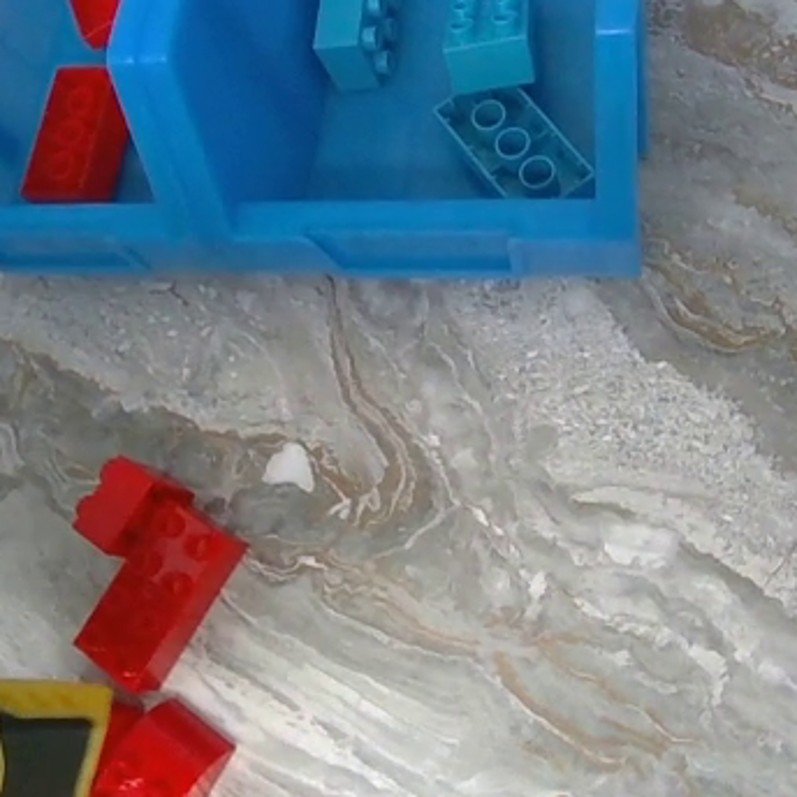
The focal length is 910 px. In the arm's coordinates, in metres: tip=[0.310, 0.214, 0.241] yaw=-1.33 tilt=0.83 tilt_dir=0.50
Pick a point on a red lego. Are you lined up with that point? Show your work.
Red lego: at (156, 777)
Spot straight below the gripper: (621, 704)
Error right in the image ~ -0.157 m
Error up in the image ~ -0.021 m
Image right, in the arm's axes = (cos(yaw), sin(yaw)) = (cos(-1.33), sin(-1.33)) = (0.238, -0.971)
Image up, in the arm's axes = (-sin(yaw), cos(yaw)) = (0.971, 0.238)
Move = error right * image right + error up * image up = -0.157 * (0.238, -0.971) + (-0.021) * (0.971, 0.238) = (-0.058, 0.147) m
New position = tip + move = (0.310, 0.214) + (-0.058, 0.147) = (0.252, 0.361) m
Distance to move = sqrt((-0.058)**2 + 0.147**2) = 0.158 m
Lined up (within 0.02 m)? 0.158 >= 0.02, so no
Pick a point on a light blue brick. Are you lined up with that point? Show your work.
Light blue brick: at (357, 33)
Spot straight below the gripper: (621, 704)
Error right in the image ~ -0.077 m
Error up in the image ~ 0.252 m
Image right, in the arm's axes = (cos(yaw), sin(yaw)) = (cos(-1.33), sin(-1.33)) = (0.238, -0.971)
Image up, in the arm's axes = (-sin(yaw), cos(yaw)) = (0.971, 0.238)
Move = error right * image right + error up * image up = -0.077 * (0.238, -0.971) + 0.252 * (0.971, 0.238) = (0.226, 0.135) m
New position = tip + move = (0.310, 0.214) + (0.226, 0.135) = (0.536, 0.349) m
Distance to move = sqrt(0.226**2 + 0.135**2) = 0.263 m
Lined up (within 0.02 m)? 0.263 >= 0.02, so no
